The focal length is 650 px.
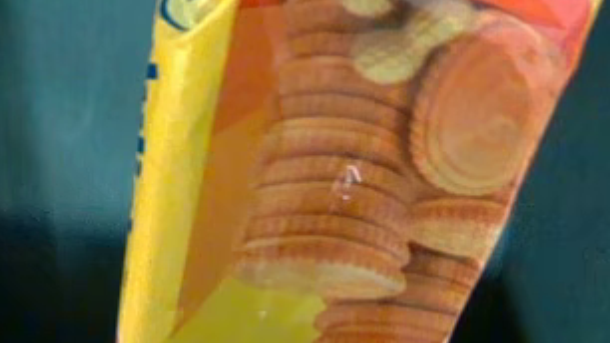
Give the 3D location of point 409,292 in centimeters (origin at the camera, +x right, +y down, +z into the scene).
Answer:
(1.1, 1.3, 7.0)

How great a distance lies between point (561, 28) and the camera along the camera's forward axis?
2.65 inches

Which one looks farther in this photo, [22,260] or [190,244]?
[22,260]

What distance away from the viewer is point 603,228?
18.3 cm

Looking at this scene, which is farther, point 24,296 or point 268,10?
point 24,296

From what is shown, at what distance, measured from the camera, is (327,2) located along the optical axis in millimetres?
64

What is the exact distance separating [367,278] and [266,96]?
0.022 m

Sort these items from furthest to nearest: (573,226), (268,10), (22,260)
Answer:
(22,260) > (573,226) > (268,10)

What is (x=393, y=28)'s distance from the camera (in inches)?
2.57

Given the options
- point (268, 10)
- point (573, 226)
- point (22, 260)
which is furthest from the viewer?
point (22, 260)

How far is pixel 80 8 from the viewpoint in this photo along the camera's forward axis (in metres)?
0.196

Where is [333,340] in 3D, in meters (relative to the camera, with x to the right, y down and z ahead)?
(0.003, 0.018, 0.070)

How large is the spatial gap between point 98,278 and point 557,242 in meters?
0.153

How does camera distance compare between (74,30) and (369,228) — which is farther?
(74,30)

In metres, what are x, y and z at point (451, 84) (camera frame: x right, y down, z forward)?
(0.014, -0.009, 0.067)

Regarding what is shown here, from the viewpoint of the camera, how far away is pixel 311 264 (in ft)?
0.222

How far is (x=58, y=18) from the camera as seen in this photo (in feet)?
0.641

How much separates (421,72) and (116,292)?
18.7 centimetres

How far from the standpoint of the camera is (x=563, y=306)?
0.661ft

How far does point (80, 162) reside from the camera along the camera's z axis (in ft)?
0.690

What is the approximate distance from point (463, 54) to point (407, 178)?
0.013m
